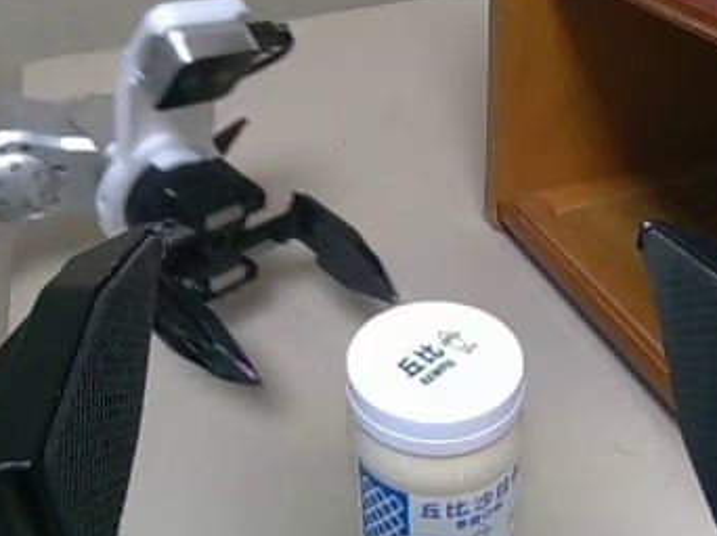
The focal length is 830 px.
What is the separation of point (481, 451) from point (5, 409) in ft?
0.580

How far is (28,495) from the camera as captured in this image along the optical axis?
7.0 cm

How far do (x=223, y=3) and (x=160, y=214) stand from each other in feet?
0.302

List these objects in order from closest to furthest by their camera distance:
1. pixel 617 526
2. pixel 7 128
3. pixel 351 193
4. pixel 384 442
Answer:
pixel 384 442
pixel 617 526
pixel 7 128
pixel 351 193

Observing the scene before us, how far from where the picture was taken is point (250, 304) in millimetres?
418

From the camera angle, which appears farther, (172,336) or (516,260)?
(516,260)

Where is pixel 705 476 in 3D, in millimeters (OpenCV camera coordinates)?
(38, 23, 93)

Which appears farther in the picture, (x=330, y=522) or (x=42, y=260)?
(x=42, y=260)

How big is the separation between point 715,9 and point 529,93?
0.428 ft

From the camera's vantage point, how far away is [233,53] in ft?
1.065

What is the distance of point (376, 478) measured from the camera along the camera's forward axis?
0.803 feet

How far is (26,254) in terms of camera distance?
17.50 inches

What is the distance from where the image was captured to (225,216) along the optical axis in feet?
1.132

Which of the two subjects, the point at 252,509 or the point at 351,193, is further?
the point at 351,193

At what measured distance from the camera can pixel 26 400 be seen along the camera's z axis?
7.4 centimetres

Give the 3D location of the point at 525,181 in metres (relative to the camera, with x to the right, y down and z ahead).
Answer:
(0.085, -0.045, 0.426)

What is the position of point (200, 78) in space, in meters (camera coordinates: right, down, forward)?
(-0.064, -0.076, 0.327)

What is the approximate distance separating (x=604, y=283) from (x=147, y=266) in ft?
0.978

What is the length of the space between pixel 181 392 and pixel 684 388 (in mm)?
294

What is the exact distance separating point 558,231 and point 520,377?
182 mm

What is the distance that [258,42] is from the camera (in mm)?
340

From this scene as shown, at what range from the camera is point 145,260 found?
10.1 centimetres

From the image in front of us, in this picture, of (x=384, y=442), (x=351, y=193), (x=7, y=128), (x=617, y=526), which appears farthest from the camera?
(x=351, y=193)
